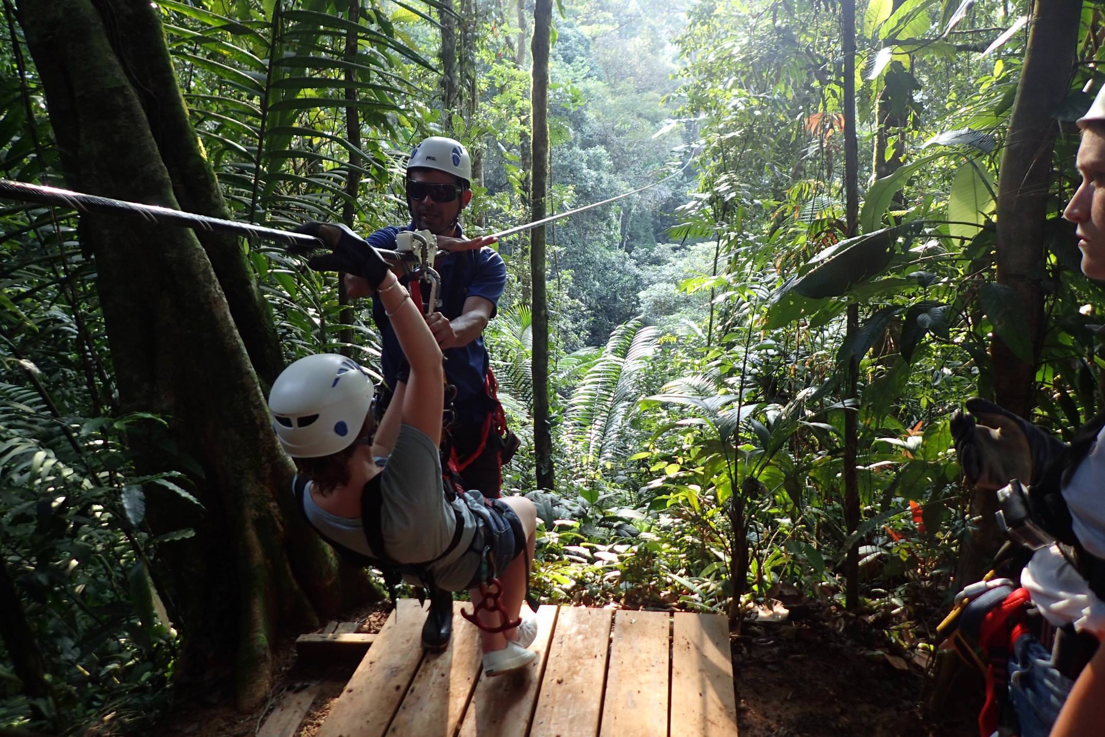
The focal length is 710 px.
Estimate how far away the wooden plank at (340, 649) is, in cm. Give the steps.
Edge pixels: (295, 644), (371, 644)
Real size ≈ 26.4 cm
Apparent size = 371 − 295 = 76 px
Depth = focal length × real size ÷ apparent size = 710 × 26.4 ÷ 76 = 246.6 cm
